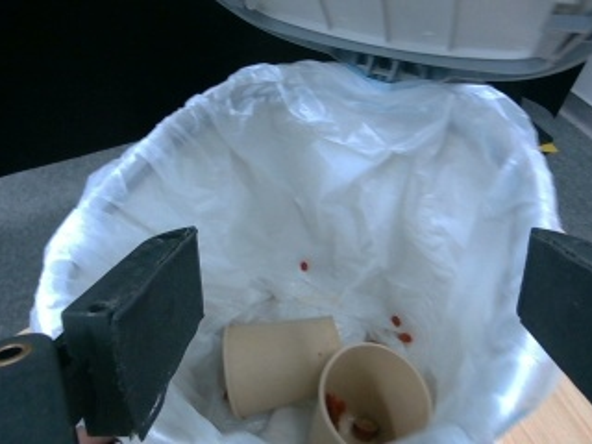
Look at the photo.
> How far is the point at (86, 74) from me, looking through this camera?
1.074 meters
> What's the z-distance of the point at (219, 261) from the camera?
0.283 meters
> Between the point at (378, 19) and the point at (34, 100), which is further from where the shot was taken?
the point at (34, 100)
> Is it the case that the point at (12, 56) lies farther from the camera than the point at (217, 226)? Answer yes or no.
yes
